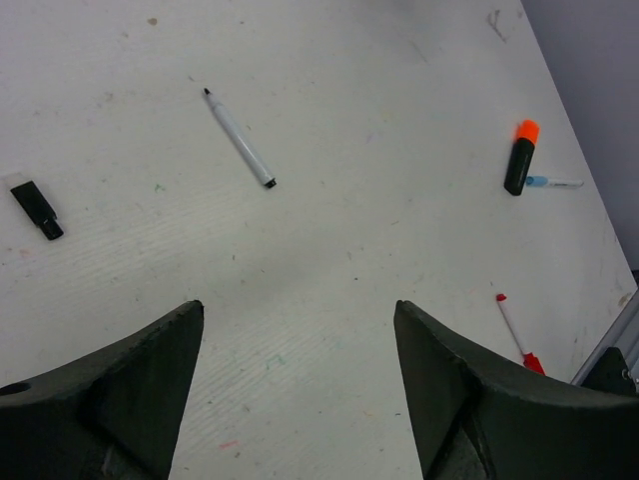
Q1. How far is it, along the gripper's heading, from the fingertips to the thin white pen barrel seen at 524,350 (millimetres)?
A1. 115

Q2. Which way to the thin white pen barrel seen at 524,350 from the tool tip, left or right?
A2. right

